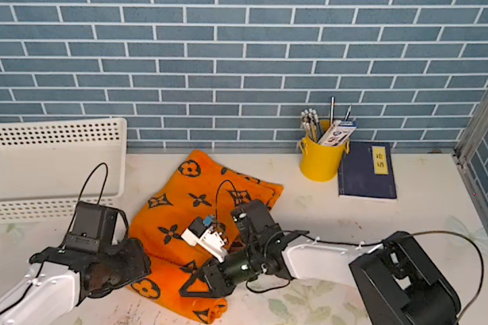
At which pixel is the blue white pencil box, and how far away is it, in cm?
(339, 130), 104.2 cm
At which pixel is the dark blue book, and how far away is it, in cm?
(367, 170), 119.4 cm
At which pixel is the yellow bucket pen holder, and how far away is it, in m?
(318, 163), 1.154 m
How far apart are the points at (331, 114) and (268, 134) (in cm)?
16.7
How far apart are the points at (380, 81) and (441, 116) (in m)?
0.202
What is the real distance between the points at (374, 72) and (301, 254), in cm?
54.0
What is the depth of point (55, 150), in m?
1.224
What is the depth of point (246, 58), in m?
1.062
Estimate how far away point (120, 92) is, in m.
1.130
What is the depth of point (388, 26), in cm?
100.3
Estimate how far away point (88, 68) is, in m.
1.076
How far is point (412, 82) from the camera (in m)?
1.116
